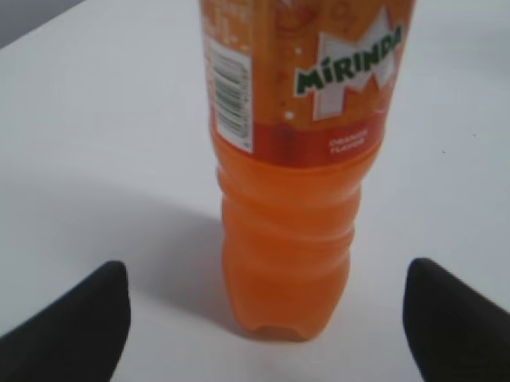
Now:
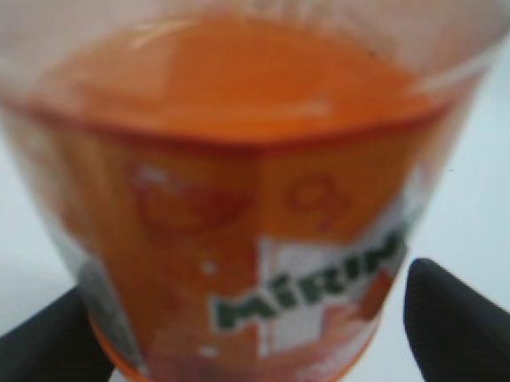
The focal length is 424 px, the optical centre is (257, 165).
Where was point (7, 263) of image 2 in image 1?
[107, 183]
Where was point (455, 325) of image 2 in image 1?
on the gripper
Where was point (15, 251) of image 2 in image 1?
[112, 176]
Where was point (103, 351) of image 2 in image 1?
on the gripper
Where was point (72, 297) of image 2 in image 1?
on the gripper
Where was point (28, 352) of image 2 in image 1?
on the gripper
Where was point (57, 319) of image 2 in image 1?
on the gripper
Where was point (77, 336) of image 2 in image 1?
on the gripper
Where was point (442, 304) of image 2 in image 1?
on the gripper
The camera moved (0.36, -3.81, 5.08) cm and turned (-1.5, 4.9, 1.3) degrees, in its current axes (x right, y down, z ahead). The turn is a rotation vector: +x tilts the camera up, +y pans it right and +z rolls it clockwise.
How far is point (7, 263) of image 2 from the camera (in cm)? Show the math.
Match in image 1: (107, 183)
Lens distortion: small
Corrected for the turn = (107, 183) rotated by (1.5, -4.9, -1.3) degrees = (65, 176)
Parallax in y = 176 − 263 = -87 px
Pixels from centre = 176 − 165 = 11 px
Depth = (focal length × move down − pixels from centre × move ahead) ÷ parallax = (424 × (-3.81) − 11 × 5.08) ÷ (-87) = (-1615.44 − 55.88) ÷ (-87) = -1671.32 ÷ (-87) = 19.2 cm
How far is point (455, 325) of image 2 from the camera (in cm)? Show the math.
Match in image 1: it moves with the camera, so can't triangulate
Depth by eye ≈ 9.3 cm
